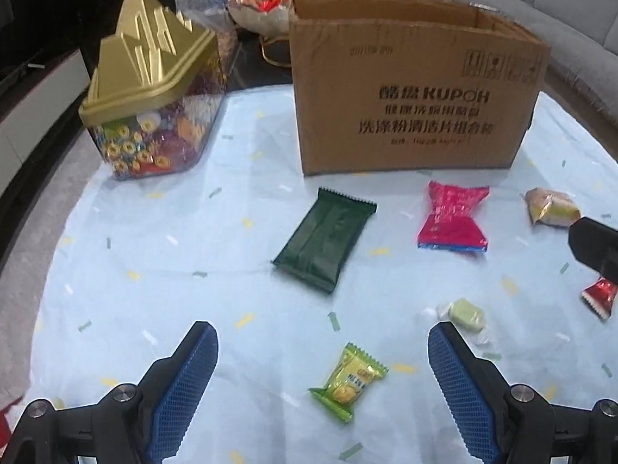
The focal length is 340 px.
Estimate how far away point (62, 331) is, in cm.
21.2
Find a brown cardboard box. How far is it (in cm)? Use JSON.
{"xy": [417, 92], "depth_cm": 25.0}
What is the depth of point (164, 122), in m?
0.291
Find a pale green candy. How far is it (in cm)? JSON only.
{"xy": [466, 313], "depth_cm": 21.2}
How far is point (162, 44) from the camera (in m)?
0.281
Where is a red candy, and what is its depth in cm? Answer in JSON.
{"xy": [599, 296], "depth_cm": 20.6}
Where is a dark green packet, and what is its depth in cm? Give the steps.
Pixel: (324, 239)
Endpoints: (300, 223), (352, 250)
Size in pixels = √((352 − 300)² + (250 − 223)²) = 59 px
Real size ≈ 4.6 cm
Depth = focal length × real size ÷ size in pixels = 340 × 4.6 ÷ 59 = 26.5 cm
